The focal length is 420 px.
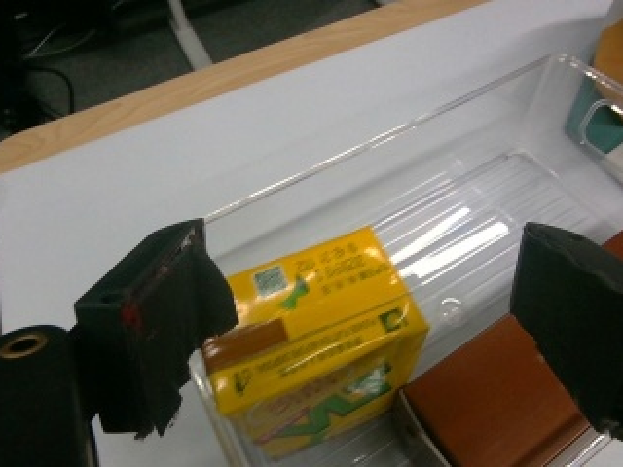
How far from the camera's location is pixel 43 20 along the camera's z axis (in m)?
1.668

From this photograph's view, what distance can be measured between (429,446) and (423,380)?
0.077 feet

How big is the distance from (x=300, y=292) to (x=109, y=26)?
1852 mm

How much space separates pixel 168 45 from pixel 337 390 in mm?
1720

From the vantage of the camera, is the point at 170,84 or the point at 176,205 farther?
the point at 170,84

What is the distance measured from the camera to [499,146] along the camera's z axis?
0.313 meters

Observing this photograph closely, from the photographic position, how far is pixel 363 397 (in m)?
0.155

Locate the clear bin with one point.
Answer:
(536, 127)

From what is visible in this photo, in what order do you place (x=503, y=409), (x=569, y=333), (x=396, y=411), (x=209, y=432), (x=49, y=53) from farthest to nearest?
(x=49, y=53)
(x=209, y=432)
(x=396, y=411)
(x=503, y=409)
(x=569, y=333)

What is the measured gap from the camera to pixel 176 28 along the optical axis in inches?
61.81

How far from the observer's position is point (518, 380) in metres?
0.159

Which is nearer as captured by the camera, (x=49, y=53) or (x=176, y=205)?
(x=176, y=205)

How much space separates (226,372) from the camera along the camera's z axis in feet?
0.386

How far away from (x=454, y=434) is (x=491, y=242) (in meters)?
0.148

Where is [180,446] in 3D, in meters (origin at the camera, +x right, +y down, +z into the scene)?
(-0.066, 0.107, 0.213)

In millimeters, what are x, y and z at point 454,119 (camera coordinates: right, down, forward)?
(114, -91, 333)

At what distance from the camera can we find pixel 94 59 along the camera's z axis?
1.573m

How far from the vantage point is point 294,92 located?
1.206ft
